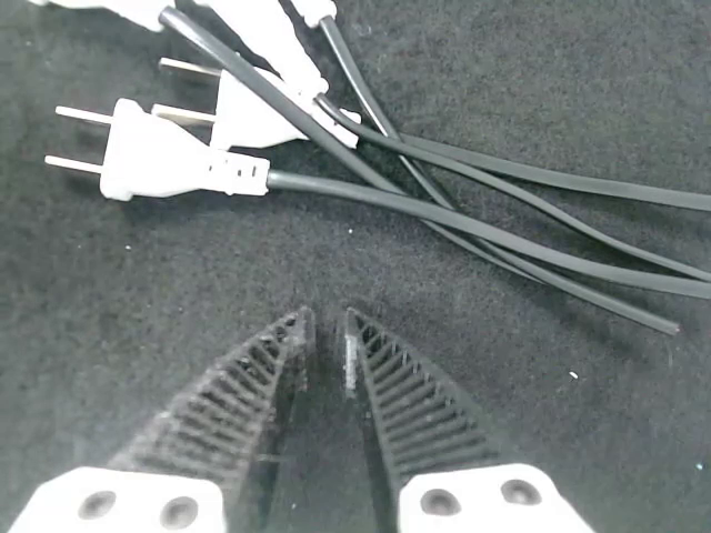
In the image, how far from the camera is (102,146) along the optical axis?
5.26 inches

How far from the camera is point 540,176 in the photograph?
14.4 centimetres

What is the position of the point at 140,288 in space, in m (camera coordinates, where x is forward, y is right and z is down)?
(0.132, -0.054, 0.008)

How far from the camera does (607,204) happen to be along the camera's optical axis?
151 millimetres

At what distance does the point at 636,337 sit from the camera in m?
0.148

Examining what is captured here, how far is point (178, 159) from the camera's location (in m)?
0.126

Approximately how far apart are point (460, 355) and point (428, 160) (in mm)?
55

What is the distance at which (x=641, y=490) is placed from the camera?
144 mm

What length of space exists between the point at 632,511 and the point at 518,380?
5.0 cm

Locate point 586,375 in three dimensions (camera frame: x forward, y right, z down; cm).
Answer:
(14.5, 6.8, 3.3)

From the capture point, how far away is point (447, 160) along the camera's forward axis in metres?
0.139

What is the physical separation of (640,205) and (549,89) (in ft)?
0.146

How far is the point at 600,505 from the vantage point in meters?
0.142

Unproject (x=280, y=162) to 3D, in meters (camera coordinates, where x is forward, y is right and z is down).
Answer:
(0.139, -0.019, -0.027)

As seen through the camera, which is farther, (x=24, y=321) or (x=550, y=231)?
(x=550, y=231)

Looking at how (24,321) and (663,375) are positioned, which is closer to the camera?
(24,321)

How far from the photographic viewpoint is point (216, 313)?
5.26 inches

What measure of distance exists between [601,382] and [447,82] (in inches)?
3.83

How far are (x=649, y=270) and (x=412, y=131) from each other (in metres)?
0.082

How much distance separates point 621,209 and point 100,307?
0.149 metres

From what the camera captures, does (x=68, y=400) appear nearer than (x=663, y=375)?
Yes
